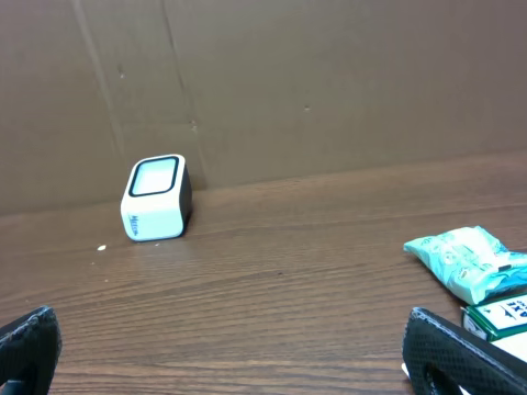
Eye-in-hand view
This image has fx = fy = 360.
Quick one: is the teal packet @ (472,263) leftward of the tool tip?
no
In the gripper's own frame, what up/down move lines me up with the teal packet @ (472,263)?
4.1 inches down
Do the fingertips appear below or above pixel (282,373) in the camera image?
above
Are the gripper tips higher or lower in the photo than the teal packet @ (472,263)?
lower
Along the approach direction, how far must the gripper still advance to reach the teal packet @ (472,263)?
7.0 inches
